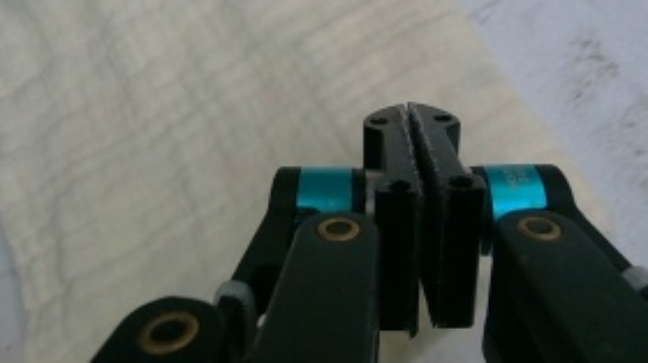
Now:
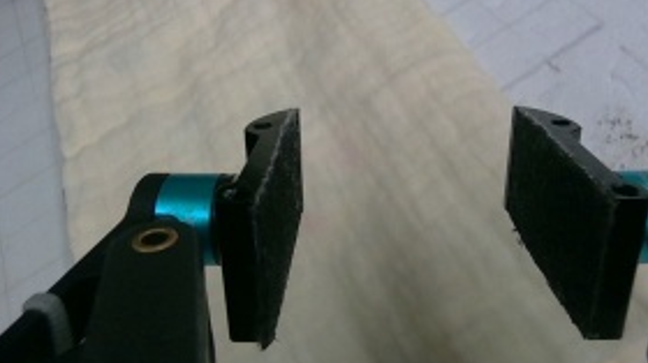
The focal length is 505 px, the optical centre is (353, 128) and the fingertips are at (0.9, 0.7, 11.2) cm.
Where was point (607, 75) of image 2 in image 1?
[583, 0]
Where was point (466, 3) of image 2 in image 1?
out of view
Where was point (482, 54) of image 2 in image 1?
out of view
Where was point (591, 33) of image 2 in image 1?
out of view
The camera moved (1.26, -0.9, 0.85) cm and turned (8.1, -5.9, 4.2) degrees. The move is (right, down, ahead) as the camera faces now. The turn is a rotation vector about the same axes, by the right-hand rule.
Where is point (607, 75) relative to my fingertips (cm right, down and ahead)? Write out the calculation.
Match in image 1: (583, 0)
Lens distortion: small
Corrected for the turn = (583, 0) rotated by (-8.1, 5.9, -4.2) degrees = (634, 50)
Disparity in x = 634 - 607 = 27 px
Pixels from centre = 634 - 353 = 281 px
Depth = (focal length * move right - pixels from centre * move ahead) / disparity = (505 * 1.26 - 281 * 0.85) / 27 = (636.3 - 238.85) / 27 = 397.45 / 27 = 14.7 cm
Right of the camera = (x - centre x) * depth / focal length = (607 - 353) * 14.7 / 505 = 7.4 cm
Down from the camera = (y - centre y) * depth / focal length = (75 - 128) * 14.7 / 505 = -1.5 cm
Offset = (right, down, depth) - fingertips = (7.4, -1.5, 14.7) - (0.9, 0.7, 11.2) = (6.5, -2.2, 3.5) cm
Is that point where the fingertips would close? no
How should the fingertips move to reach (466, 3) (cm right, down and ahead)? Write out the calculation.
Match in image 1: out of view, so can't triangulate
Depth ~ 18.3 cm
Right of the camera = (x - centre x) * depth / focal length = (466 - 353) * 18.3 / 505 = 4.1 cm
Down from the camera = (y - centre y) * depth / focal length = (3 - 128) * 18.3 / 505 = -4.5 cm
Offset = (right, down, depth) - fingertips = (4.1, -4.5, 18.3) - (0.9, 0.7, 11.2) = (3.2, -5.2, 7.1) cm
Is that point where the fingertips would close? no
